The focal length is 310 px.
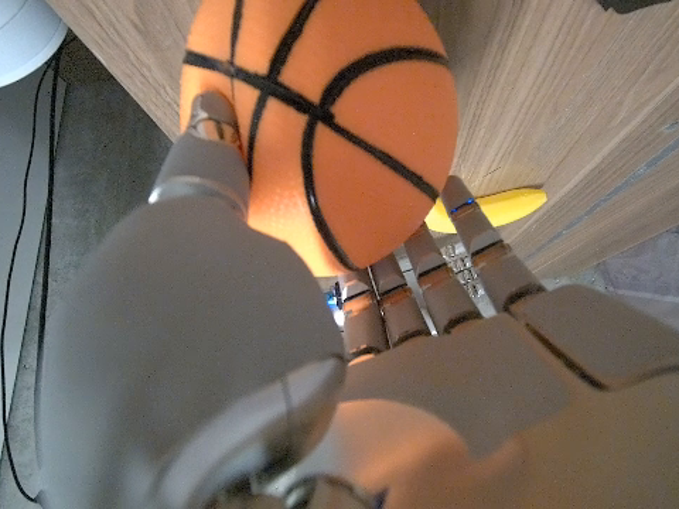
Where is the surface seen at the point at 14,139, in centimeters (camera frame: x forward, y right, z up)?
(105.9, -96.4, 31.6)

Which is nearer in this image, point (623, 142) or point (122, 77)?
point (122, 77)

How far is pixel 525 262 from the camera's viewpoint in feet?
2.120

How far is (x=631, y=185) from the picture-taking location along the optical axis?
1.213 ft

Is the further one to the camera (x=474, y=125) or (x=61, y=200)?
(x=61, y=200)

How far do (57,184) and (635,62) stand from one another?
154.8 centimetres

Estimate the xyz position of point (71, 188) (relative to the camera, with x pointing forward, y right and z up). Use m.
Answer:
(1.195, -0.917, 0.207)

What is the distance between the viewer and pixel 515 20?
175 mm

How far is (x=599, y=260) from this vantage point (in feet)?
2.294

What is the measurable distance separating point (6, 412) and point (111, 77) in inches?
42.19

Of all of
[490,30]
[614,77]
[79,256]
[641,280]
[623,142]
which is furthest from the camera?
[79,256]

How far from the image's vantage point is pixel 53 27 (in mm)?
381

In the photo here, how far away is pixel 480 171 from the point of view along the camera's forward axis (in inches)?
12.34

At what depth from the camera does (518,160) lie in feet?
0.984

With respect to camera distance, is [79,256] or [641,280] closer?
[641,280]

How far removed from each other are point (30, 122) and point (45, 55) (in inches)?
38.57

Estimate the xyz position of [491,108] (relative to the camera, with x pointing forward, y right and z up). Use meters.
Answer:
(0.235, 0.118, 0.104)

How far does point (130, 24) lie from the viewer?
0.559 ft

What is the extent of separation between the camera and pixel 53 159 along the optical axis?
1.172m

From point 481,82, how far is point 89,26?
225 mm

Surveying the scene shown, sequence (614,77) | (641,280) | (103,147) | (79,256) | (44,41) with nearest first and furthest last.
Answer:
(614,77), (44,41), (641,280), (79,256), (103,147)

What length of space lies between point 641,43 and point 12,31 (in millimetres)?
554

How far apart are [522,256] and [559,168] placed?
12.90 inches
